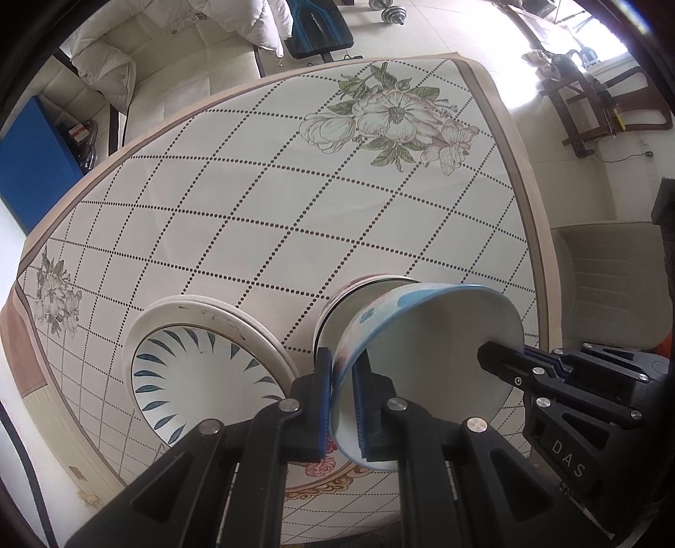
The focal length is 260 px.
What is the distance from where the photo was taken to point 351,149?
22.6 centimetres

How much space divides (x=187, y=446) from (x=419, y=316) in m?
0.128

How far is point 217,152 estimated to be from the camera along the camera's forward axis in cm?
21.3

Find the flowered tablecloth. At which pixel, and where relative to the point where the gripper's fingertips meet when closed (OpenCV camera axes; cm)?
(252, 202), offset (-8.1, -11.4, 9.5)

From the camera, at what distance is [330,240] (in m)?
0.238

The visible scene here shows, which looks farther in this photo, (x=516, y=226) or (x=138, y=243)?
(x=516, y=226)

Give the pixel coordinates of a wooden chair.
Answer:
[595, 103]

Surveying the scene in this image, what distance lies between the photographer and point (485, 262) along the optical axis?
0.255m

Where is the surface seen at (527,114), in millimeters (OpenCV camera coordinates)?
(1089, -993, 938)

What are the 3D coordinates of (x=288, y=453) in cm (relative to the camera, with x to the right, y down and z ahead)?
(-1.5, 4.9, 6.4)

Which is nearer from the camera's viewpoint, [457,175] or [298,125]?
[298,125]

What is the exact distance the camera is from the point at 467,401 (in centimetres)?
13.8

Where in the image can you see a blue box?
(33, 155)

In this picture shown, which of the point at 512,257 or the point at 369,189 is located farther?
the point at 512,257

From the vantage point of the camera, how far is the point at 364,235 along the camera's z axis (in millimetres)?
240

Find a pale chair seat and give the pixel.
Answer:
(608, 274)

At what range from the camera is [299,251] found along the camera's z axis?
0.776 feet

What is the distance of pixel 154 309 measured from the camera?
0.618 feet

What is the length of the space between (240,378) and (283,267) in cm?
11.4

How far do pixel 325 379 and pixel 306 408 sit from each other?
0.057 feet

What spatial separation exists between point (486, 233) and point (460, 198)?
1.94 inches

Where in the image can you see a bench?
[320, 30]
